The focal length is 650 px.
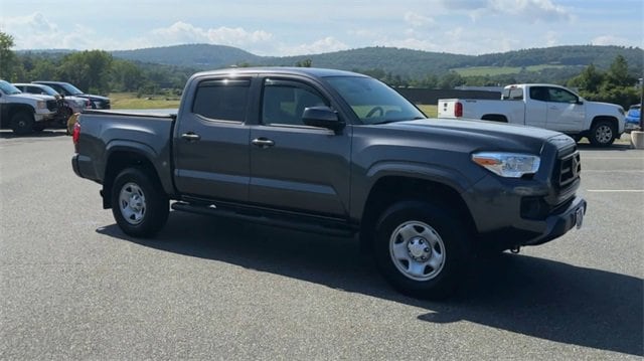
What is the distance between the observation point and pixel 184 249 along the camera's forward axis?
23.0 feet

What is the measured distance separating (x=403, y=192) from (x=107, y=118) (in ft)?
12.8

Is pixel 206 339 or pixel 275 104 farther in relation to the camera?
pixel 275 104

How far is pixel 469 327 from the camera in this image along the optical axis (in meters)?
4.79

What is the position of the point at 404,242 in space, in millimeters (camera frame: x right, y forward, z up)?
(690, 5473, -525)

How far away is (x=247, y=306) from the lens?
518cm

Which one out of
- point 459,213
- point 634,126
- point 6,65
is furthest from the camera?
point 6,65

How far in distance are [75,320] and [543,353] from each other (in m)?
3.35

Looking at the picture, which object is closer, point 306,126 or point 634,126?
point 306,126

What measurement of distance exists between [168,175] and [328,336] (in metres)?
3.19

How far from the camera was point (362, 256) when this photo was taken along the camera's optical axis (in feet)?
22.2

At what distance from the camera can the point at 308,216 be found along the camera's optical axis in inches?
241

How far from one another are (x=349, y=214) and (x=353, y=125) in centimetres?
80

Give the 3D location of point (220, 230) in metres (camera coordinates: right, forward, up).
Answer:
(-1.24, 7.98, -0.62)

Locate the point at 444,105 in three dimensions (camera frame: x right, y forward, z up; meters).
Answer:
(3.78, 20.09, 2.33)

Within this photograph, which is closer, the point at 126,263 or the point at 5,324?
the point at 5,324

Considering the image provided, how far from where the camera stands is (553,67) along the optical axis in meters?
78.9

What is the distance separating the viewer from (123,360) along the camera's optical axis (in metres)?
4.17

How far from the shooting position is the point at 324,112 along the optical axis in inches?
223

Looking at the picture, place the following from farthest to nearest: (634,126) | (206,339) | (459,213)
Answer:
(634,126) → (459,213) → (206,339)

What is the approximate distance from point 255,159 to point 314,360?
261 centimetres

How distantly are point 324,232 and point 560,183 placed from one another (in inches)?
81.3

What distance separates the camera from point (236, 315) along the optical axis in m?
4.98
